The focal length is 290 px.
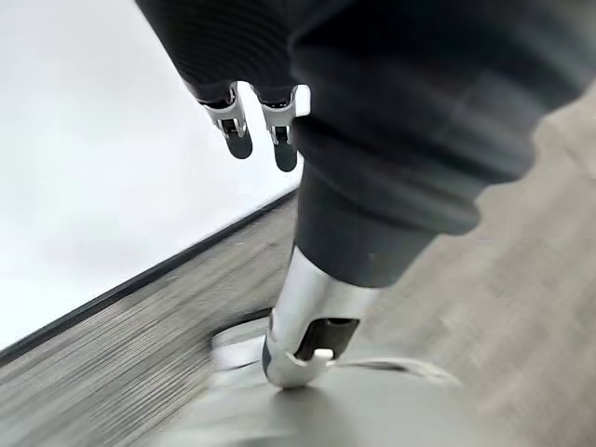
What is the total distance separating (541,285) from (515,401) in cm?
30.4

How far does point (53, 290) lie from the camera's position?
0.455 m

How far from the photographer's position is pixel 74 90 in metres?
0.284

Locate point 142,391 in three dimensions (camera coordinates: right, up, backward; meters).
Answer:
(-0.285, -0.265, -0.513)

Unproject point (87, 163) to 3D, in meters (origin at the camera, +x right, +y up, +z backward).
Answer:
(-0.255, 0.089, -0.343)

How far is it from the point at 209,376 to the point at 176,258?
0.752ft

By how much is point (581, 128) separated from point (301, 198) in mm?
1329

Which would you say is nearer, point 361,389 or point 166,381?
point 361,389

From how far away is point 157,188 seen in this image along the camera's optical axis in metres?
0.428

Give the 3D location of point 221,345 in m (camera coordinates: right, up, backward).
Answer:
(-0.157, -0.199, -0.548)

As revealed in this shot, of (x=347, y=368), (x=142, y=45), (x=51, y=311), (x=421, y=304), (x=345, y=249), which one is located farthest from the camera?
(x=421, y=304)

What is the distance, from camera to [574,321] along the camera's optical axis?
77.0 cm

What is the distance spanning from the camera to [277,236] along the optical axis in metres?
0.640

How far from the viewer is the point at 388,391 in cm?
11.7

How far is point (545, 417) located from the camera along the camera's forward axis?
26.89 inches

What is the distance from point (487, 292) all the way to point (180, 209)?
724 millimetres

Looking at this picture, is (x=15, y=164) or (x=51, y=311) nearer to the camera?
(x=15, y=164)

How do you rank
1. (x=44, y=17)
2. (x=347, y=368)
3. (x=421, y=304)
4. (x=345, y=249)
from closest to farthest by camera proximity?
(x=345, y=249), (x=347, y=368), (x=44, y=17), (x=421, y=304)

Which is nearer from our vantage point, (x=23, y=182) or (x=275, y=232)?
(x=23, y=182)

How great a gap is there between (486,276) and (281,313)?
0.801 m

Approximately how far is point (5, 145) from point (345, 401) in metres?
0.383

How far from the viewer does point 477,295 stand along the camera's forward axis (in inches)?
28.29

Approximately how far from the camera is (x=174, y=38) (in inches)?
3.01
